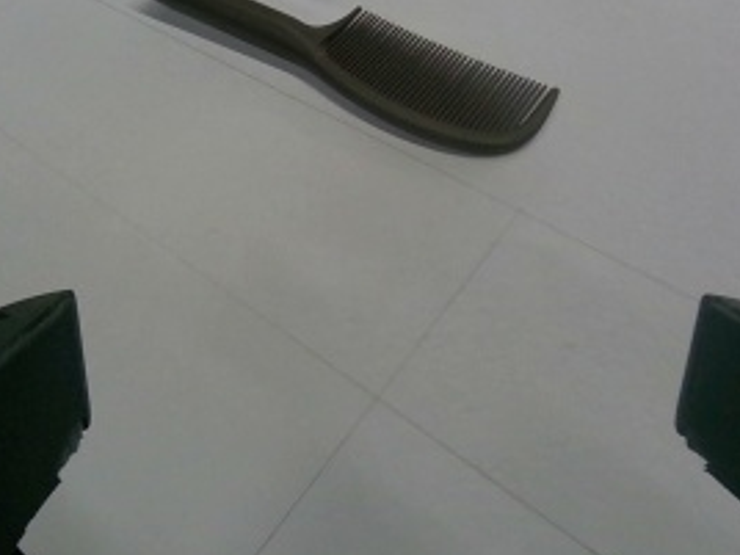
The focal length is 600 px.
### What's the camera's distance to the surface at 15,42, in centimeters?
It's roughly 30.8 cm from the lens.

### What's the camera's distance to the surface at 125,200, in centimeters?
It's roughly 25.2 cm from the lens.

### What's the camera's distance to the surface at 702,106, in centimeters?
It's roughly 25.7 cm from the lens.

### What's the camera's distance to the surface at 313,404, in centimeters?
It's roughly 20.5 cm from the lens.

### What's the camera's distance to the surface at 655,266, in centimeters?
It's roughly 22.3 cm from the lens.

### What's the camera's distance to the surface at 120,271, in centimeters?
It's roughly 23.5 cm from the lens.

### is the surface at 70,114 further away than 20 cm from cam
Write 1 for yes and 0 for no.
1

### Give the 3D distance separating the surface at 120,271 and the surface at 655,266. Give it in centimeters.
20.3 cm or so.

